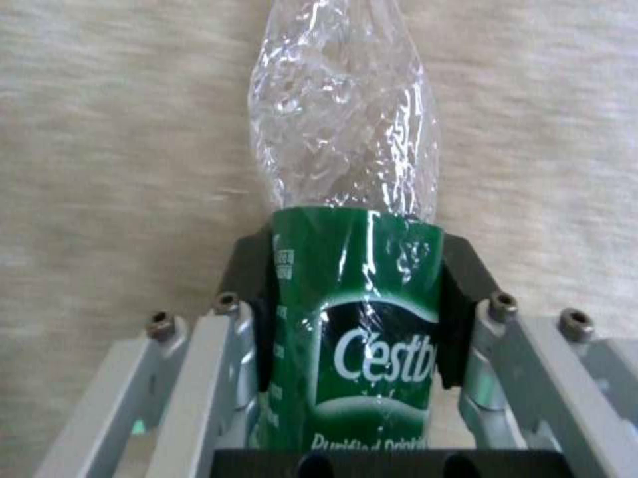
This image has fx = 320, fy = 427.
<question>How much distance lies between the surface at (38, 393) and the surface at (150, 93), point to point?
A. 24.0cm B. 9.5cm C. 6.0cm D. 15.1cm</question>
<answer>B</answer>
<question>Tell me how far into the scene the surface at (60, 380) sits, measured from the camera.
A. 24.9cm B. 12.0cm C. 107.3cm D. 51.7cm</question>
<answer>B</answer>
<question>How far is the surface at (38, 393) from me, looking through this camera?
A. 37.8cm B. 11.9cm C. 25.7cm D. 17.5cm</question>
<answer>B</answer>
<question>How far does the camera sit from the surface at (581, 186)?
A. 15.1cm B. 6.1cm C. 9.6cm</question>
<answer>A</answer>
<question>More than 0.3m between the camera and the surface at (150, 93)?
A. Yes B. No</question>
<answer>B</answer>
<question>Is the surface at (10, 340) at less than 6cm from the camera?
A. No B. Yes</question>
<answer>A</answer>
